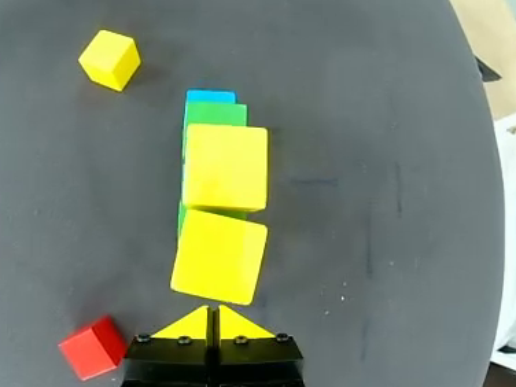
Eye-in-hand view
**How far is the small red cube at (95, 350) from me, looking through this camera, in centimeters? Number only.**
14.8

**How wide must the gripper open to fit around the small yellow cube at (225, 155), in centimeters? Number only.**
2.9

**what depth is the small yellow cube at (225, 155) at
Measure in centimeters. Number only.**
10.1

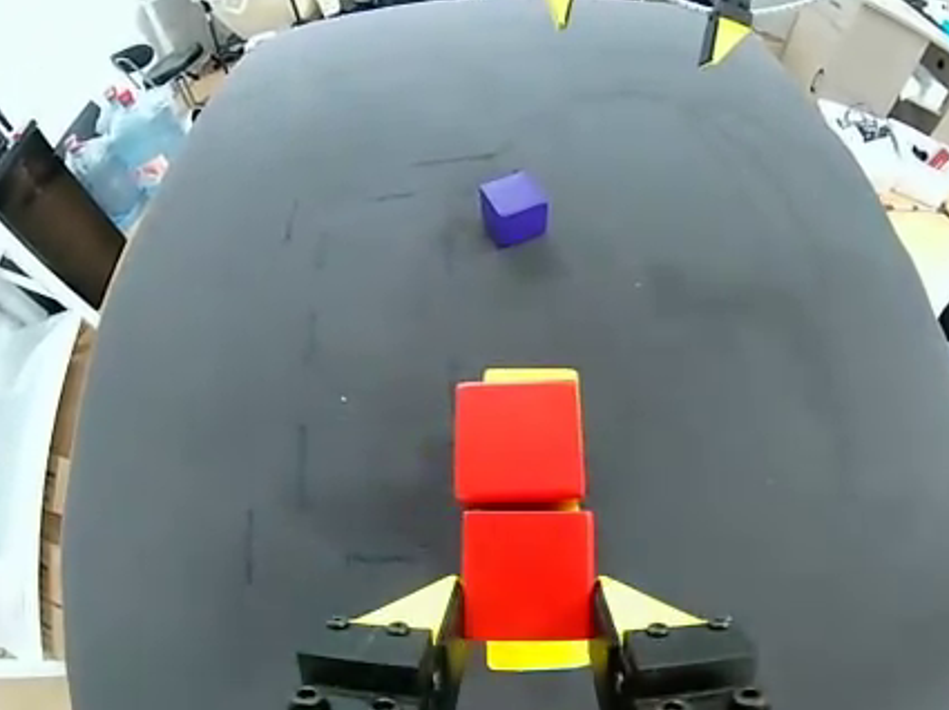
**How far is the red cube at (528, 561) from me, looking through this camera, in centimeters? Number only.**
10.1

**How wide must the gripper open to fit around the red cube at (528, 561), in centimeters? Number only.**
3.0

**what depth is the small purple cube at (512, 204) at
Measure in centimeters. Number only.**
25.7

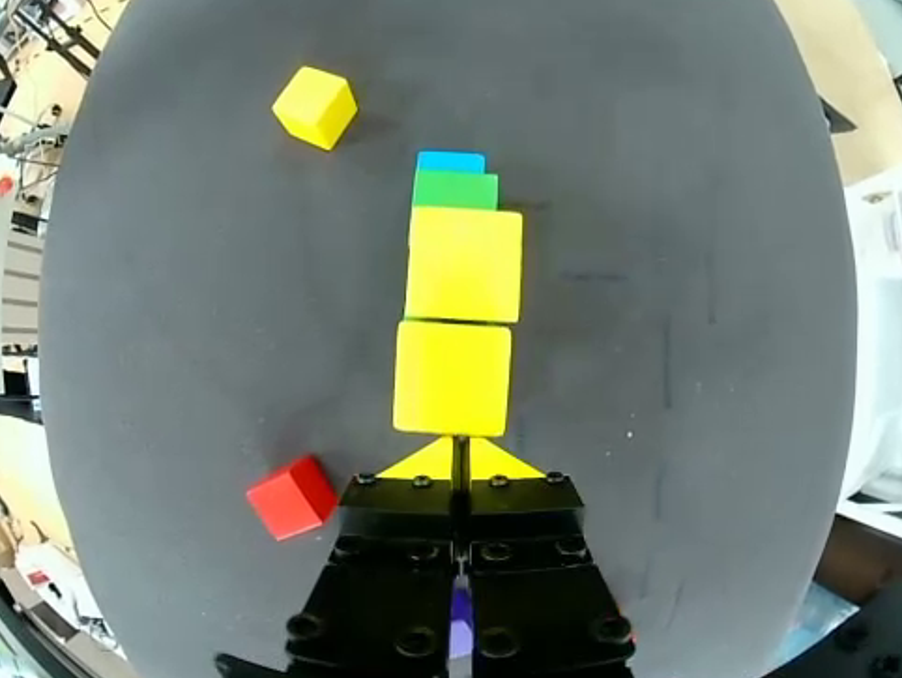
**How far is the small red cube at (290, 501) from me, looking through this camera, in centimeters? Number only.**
14.9

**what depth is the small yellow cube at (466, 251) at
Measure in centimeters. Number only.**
10.2

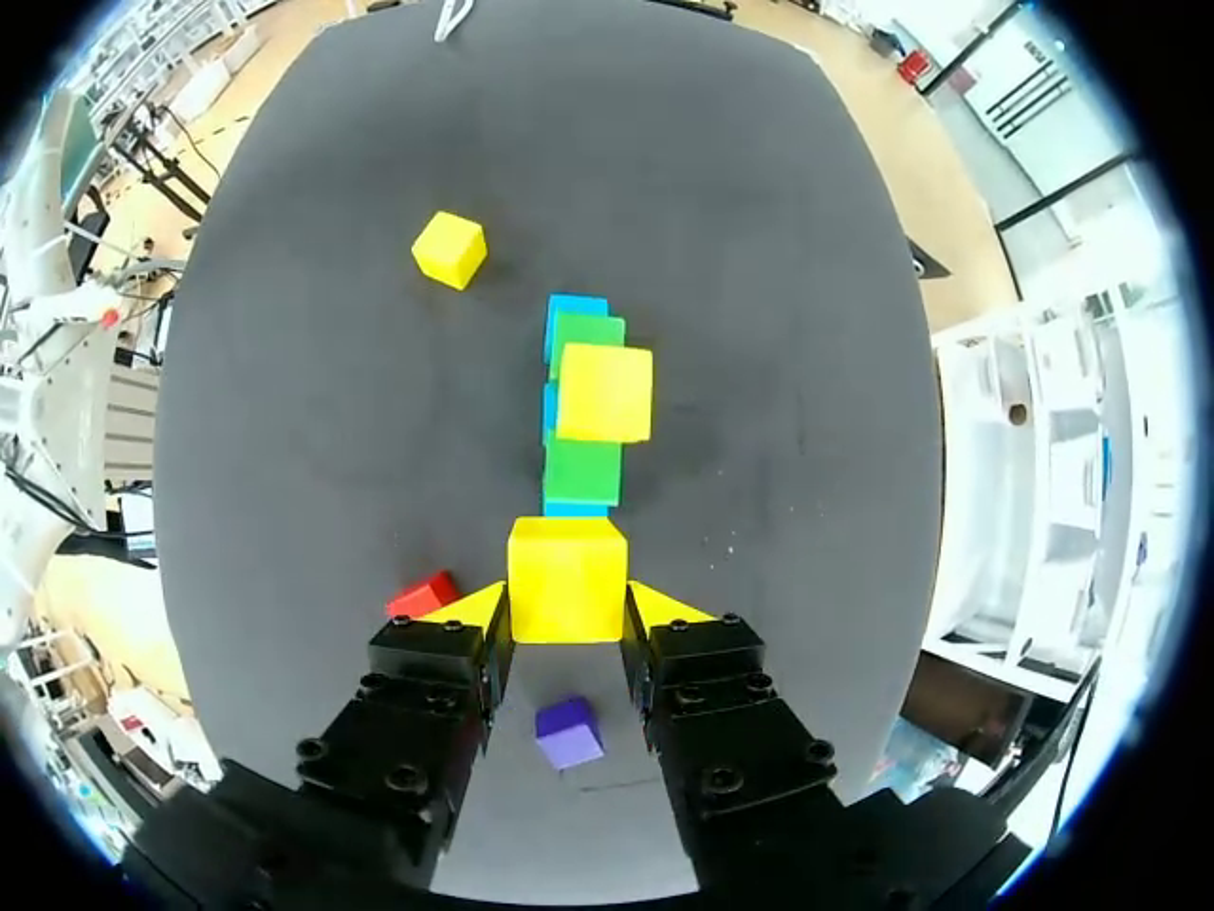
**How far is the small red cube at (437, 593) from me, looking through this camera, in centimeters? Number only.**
18.1

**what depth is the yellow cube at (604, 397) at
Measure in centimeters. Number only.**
12.8

